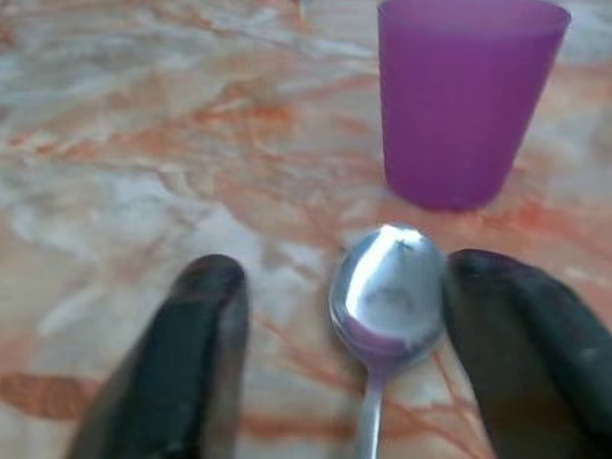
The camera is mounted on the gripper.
Question: Which sits closer to the camera, the metal spoon at pixel <389, 302> or the cup at pixel <467, 94>, in this frame?
Answer: metal spoon

Question: 0.3 meters — is the spot at pixel <280, 368> closer than that to the camera? Write 1 for yes and 0 for no.
Answer: 1

Question: Which of these two is further from the camera: the spot at pixel <543, 54>, the spot at pixel <196, 306>?
Answer: spot at pixel <543, 54>

